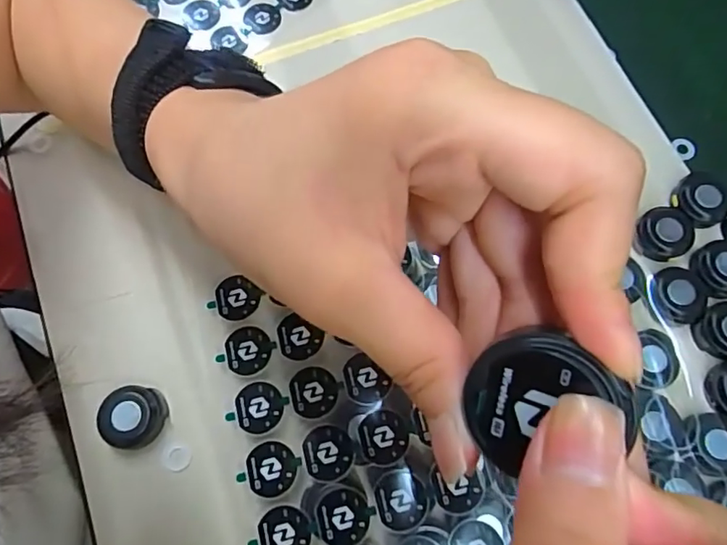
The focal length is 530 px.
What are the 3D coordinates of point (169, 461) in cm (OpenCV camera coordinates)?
(-9.5, 9.3, 26.1)

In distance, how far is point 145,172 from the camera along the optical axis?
6.81 inches

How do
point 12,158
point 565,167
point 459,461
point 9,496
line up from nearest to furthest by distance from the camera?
point 565,167
point 459,461
point 9,496
point 12,158

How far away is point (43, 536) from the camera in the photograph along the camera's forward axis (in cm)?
24.7

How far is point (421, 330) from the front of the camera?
0.358 ft

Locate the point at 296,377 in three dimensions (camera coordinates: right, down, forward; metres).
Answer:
(-0.033, 0.052, 0.263)

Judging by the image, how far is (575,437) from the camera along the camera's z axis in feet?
0.28

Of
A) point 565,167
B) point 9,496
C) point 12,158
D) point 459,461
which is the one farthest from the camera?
point 12,158

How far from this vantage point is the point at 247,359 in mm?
268

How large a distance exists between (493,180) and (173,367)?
0.23m

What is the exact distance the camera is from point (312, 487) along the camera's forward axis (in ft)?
0.81

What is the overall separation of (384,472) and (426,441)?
0.02m

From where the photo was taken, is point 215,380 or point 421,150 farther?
point 215,380

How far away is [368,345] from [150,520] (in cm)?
19.9

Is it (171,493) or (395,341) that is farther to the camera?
(171,493)

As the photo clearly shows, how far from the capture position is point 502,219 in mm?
107

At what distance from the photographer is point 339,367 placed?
0.26 m

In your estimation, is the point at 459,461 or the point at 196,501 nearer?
the point at 459,461

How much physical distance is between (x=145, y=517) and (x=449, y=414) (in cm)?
20.5

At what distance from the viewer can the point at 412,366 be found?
11.0 cm

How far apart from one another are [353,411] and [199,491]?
0.271ft

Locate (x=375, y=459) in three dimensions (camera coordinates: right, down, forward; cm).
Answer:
(0.5, 8.8, 25.0)

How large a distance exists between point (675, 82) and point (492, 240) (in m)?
0.29
